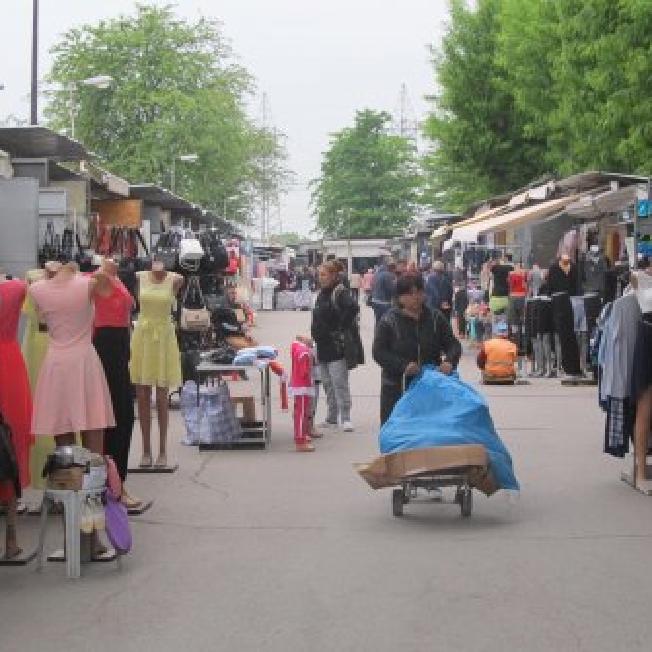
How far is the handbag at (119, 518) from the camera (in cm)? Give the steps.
Edges: (109, 490), (121, 555)
Real size: about 38.1 cm
Size in the image = sqrt((121 - 109)^2 + (555 - 490)^2) = 66 px
Focal length: about 1390 px
Distance from the camera = focal length * real size / size in the image = 1390 * 38.1 / 66 = 802.4 cm
